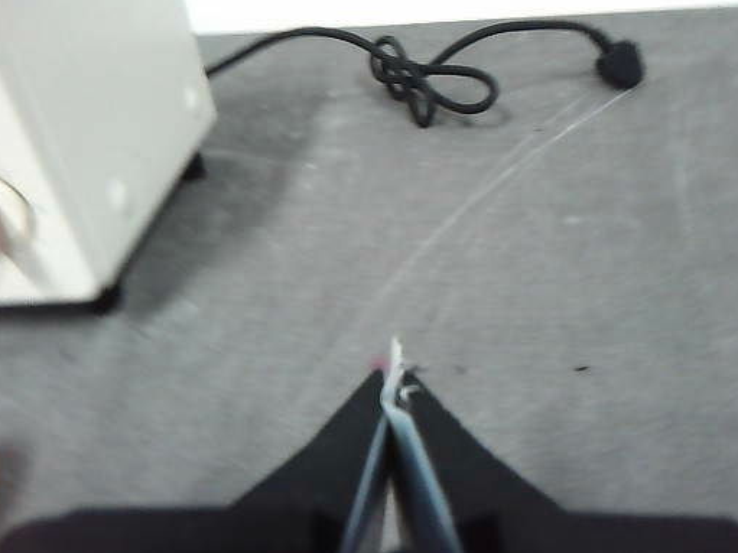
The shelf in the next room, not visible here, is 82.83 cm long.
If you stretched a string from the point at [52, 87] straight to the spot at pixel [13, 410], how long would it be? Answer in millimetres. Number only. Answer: 145
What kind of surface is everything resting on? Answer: A scuffed grey surface
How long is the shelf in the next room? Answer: 82.83 cm
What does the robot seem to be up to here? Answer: It's unclear, as the gripper isn't clearly handling anything, though it may be about to work with the pale appliance.
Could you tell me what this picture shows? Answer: A dark gripper reaches in from the bottom over a scuffed surface, with part of a pale boxy appliance on the left and a bundled black cord ending in a plug behind it.
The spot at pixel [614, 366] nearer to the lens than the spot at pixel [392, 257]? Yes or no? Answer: yes
